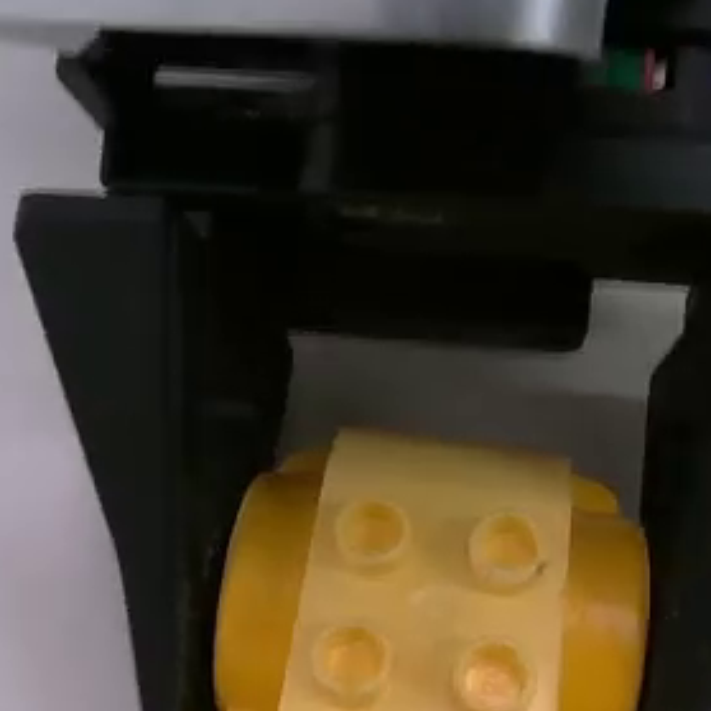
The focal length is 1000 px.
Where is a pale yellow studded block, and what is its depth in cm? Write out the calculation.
Pixel: (426, 625)
Edge pixels: (304, 581), (561, 617)
Span in pixels = sqrt((561 - 304)**2 + (617 - 581)**2) = 260 px
Real span ~ 3.1 cm
Distance from the camera = focal length * real span / span in pixels = 1000 * 3.1 / 260 = 11.9 cm
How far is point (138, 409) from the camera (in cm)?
11.5
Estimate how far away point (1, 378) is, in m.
0.18
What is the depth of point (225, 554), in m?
0.13
